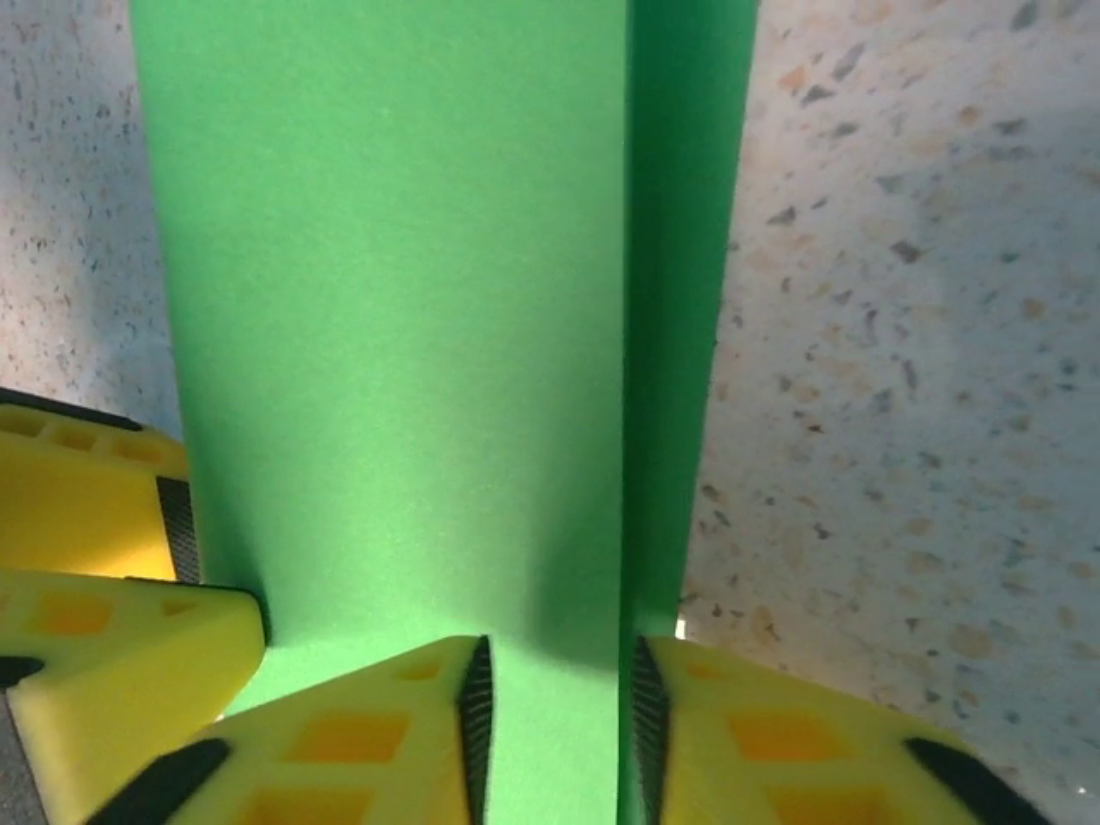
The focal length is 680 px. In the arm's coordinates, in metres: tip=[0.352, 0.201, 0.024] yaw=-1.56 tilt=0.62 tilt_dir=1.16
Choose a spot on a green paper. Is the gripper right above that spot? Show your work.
Green paper: at (387, 179)
Spot straight below the gripper: (570, 661)
Offset right in the image ≈ -0.025 m
Offset up in the image ≈ 0.066 m
Image right, in the arm's axes = (cos(yaw), sin(yaw)) = (cos(-1.56), sin(-1.56)) = (0.011, -1.000)
Image up, in the arm's axes = (-sin(yaw), cos(yaw)) = (1.000, 0.011)
Move = offset right × image right + offset up × image up = -0.025 × (0.011, -1.000) + 0.066 × (1.000, 0.011) = (0.066, 0.026) m
Goal = tip + move = (0.352, 0.201) + (0.066, 0.026) = (0.418, 0.227) m
Length of the move = √(0.066² + 0.026²) = 0.071 m
Lined up (within 0.02 m)? 0.071 ≥ 0.02, so no
